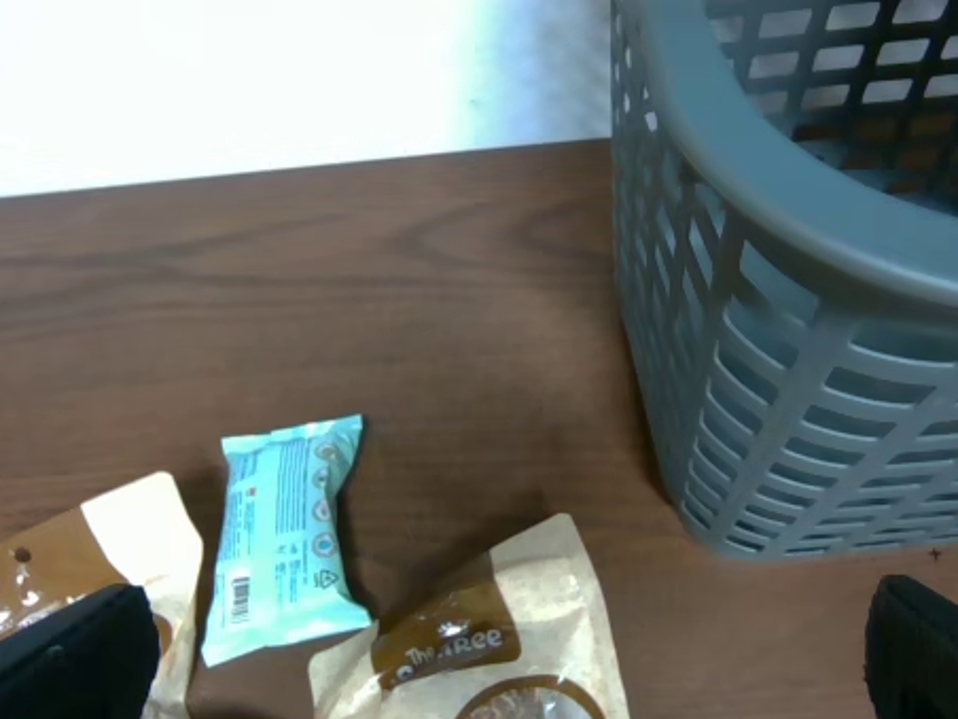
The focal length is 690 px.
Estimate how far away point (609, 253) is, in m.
0.503
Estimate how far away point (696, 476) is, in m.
0.299
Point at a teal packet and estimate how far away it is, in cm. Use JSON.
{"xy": [285, 603], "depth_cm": 34.4}
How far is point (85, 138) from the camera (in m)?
0.544
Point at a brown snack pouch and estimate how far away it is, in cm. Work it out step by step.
Location: (477, 679)
Endpoints: (316, 705), (609, 636)
Size in pixels = √((609 − 316)² + (705 − 636)²) = 301 px
Physical size ≈ 14.6 cm
Depth = focal length × physical size ÷ size in pixels = 690 × 14.6 ÷ 301 = 33.5 cm
